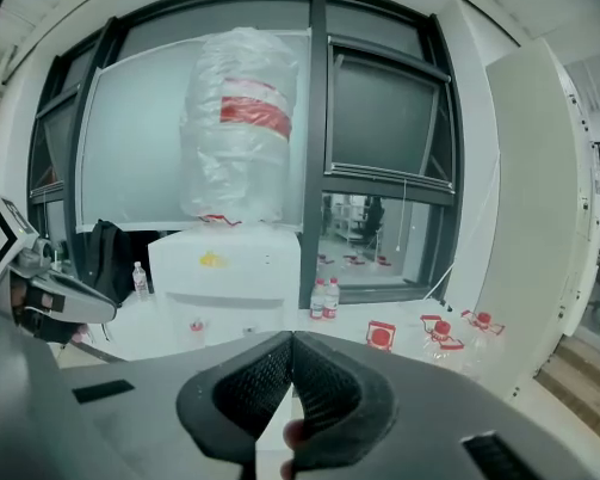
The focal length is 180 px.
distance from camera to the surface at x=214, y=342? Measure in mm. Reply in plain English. The camera sees the surface at x=214, y=342 at a depth of 367 mm.
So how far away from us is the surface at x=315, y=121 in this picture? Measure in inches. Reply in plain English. The surface at x=315, y=121 appears at a camera distance of 31 in.
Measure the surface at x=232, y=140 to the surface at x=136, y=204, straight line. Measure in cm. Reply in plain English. The actual distance between the surface at x=232, y=140 and the surface at x=136, y=204 is close to 103 cm.
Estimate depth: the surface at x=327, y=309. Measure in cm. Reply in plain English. The surface at x=327, y=309 lies at roughly 80 cm from the camera.
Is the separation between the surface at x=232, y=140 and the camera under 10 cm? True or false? false
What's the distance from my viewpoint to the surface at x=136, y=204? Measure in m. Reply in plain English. The camera is separated from the surface at x=136, y=204 by 0.85 m.
